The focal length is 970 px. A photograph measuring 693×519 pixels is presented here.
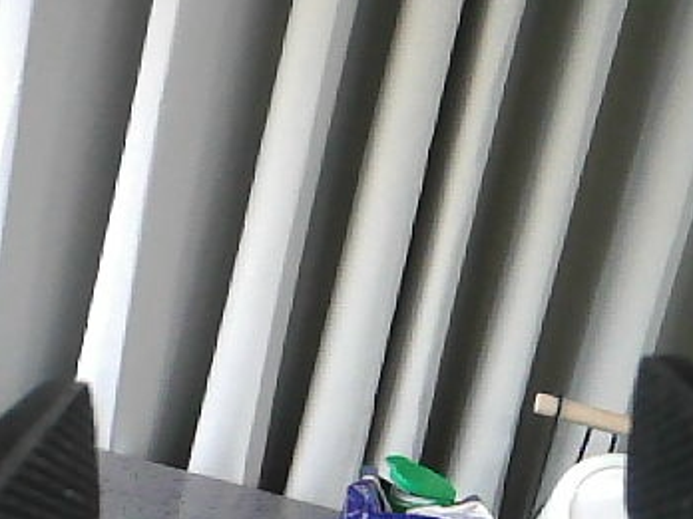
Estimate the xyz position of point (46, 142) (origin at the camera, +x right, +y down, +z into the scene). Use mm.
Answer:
(-237, -93, 779)

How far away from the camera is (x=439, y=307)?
774mm

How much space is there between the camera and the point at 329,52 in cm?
72.3

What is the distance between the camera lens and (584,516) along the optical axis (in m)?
0.584

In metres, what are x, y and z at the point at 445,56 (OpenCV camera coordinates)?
(0.074, -0.152, 0.718)

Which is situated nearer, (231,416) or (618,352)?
(618,352)

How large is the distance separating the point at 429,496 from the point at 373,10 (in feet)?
1.408

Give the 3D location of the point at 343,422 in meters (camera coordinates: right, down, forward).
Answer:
(-0.002, 0.133, 0.811)

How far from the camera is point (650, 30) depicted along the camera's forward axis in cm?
71.5

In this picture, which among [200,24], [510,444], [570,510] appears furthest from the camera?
[510,444]

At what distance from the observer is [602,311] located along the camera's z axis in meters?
0.767

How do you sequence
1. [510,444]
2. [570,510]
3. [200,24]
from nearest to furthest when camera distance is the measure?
[570,510], [200,24], [510,444]

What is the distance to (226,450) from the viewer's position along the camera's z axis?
0.828m

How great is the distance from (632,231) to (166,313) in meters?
0.378

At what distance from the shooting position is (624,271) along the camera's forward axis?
752mm

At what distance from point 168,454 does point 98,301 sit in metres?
0.150

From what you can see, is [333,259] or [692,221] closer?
[692,221]

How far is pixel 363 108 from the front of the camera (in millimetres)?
767

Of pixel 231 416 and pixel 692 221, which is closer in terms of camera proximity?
pixel 692 221

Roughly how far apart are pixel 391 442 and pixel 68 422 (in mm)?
725

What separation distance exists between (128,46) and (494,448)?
0.440m

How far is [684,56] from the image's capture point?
703mm

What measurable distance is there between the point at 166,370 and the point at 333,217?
0.630 feet
